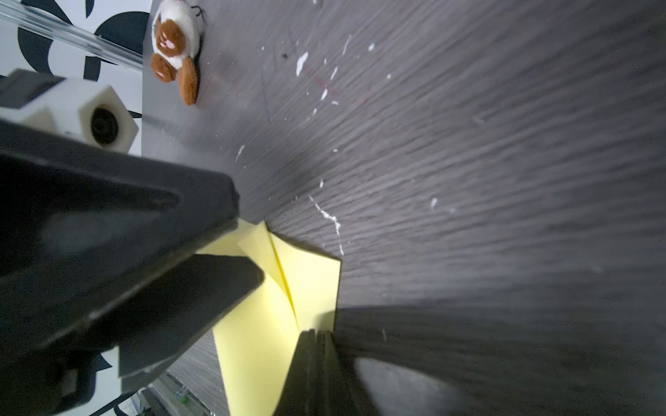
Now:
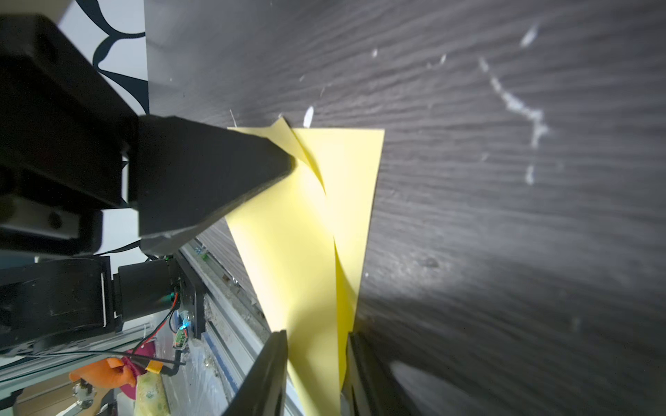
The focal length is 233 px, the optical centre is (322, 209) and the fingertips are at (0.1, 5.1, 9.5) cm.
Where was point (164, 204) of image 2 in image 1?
[144, 338]
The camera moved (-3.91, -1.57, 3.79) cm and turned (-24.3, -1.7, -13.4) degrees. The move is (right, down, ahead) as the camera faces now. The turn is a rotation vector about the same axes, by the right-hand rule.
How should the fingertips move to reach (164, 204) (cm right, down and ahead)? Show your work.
In image 1: (144, 338)
Lens distortion: small, but non-square pixels can throw off triangulation
Depth ≈ 10.5 cm
Right of the camera = (x − centre x) × depth ÷ focal length = (164 − 322) × 10.5 ÷ 233 = -7.1 cm
Down from the camera = (y − centre y) × depth ÷ focal length = (204 − 209) × 10.5 ÷ 233 = -0.2 cm
From the fingertips = (right, down, depth) − fingertips = (-7.1, -0.2, 10.5) − (0.1, 5.1, 9.5) = (-7.2, -5.3, 1.0) cm
Between the fingers? no
